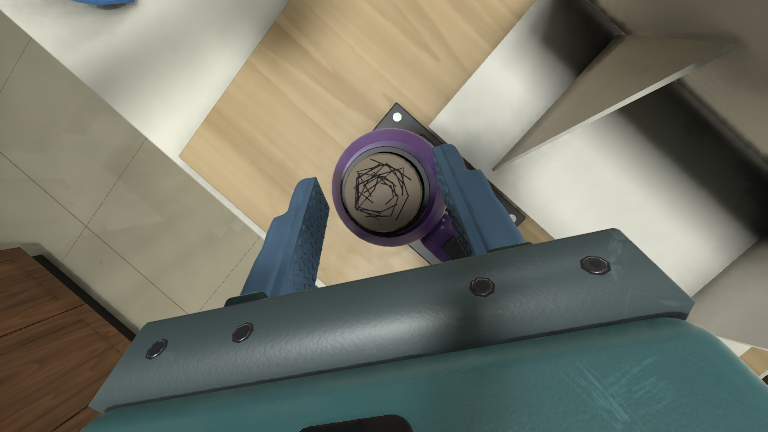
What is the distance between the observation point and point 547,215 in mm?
332

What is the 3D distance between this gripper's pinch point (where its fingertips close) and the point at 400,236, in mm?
48

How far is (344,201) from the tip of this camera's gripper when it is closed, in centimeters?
2.8

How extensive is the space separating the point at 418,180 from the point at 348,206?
0.038 metres

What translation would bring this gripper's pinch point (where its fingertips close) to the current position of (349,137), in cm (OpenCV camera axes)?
(-3.6, -7.0, 19.2)

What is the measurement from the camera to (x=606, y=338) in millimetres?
46

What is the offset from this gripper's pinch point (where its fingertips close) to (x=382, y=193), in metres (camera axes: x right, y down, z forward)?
(0.002, 0.007, 0.001)

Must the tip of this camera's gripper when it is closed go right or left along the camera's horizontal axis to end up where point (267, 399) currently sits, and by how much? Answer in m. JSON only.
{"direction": "left", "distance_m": 0.017}

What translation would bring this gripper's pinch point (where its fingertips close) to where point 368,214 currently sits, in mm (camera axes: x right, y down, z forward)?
(-5, 17, 3)

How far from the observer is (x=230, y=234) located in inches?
48.86

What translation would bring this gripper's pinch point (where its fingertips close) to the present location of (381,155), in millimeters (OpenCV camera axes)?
(2, -12, -1)

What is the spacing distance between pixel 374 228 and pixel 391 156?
37 millimetres

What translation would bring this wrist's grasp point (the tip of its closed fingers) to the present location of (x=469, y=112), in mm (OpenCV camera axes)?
(94, -92, 174)

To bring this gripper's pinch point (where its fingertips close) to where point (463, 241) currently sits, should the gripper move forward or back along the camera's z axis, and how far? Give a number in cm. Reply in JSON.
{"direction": "back", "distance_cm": 5.4}

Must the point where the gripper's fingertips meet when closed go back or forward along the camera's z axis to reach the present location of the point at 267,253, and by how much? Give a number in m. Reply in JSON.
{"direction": "back", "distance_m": 0.045}

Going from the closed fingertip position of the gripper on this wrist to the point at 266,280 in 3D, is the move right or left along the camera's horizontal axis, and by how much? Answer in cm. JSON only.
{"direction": "left", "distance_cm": 3.4}

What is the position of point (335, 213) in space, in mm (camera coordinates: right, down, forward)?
(-57, -3, 356)

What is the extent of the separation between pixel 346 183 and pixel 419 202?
38 millimetres

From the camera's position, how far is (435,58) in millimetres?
324

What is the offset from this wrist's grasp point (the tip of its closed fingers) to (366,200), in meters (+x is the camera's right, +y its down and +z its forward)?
(-0.006, 0.010, 0.002)
